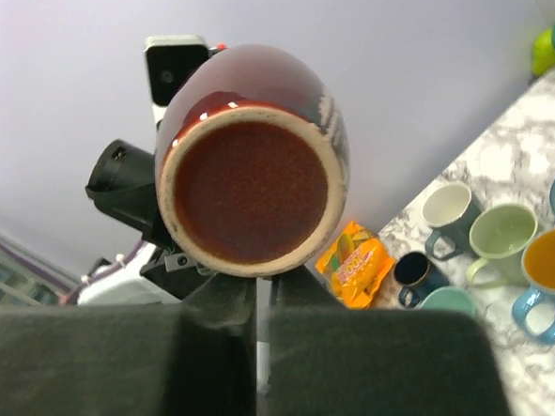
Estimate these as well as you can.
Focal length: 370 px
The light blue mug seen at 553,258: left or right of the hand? Right for the light blue mug seen at 553,258.
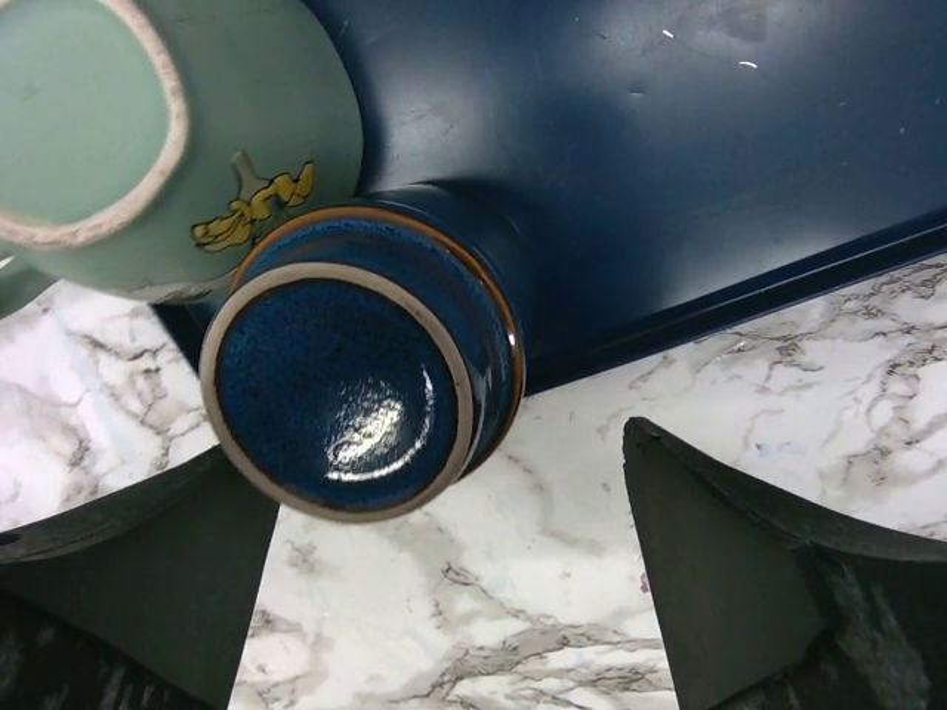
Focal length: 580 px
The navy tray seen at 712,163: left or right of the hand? Right for the navy tray seen at 712,163.
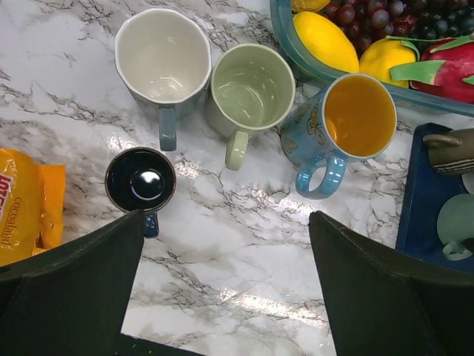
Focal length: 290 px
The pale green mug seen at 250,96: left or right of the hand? Right for the pale green mug seen at 250,96.
